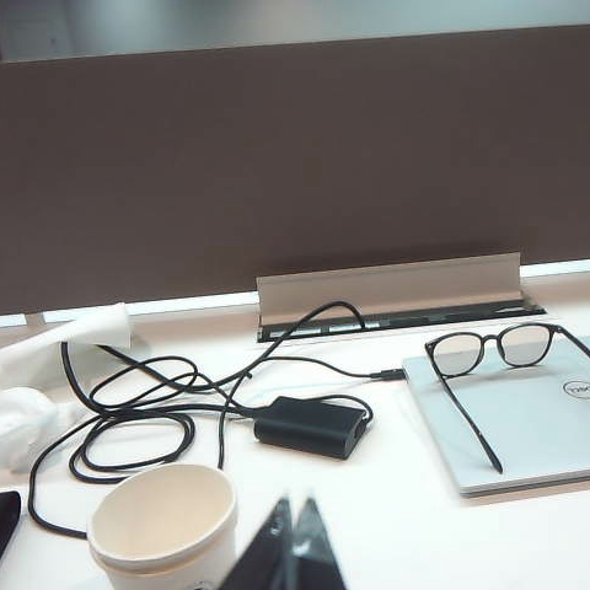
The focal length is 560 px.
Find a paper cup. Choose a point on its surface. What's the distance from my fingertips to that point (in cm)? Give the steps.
Where the fingertips would meet: at (297, 519), depth ~ 9.5 cm
Paper cup: at (164, 531), depth ~ 31.3 cm
Forward = object depth - fingertip depth = 31.3 - 9.5 = 21.8 cm
Right of the fingertips ~ -9.6 cm
Down from the fingertips ~ 9.4 cm
Total distance = sqrt(forward**2 + right**2 + down**2) = sqrt(21.8**2 + (-9.6)**2 + 9.4**2) = 25.6 cm
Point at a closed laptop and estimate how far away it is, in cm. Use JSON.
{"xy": [574, 411], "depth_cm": 49.5}
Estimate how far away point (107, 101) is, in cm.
69.4
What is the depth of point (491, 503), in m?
0.41
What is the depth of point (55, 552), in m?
0.40
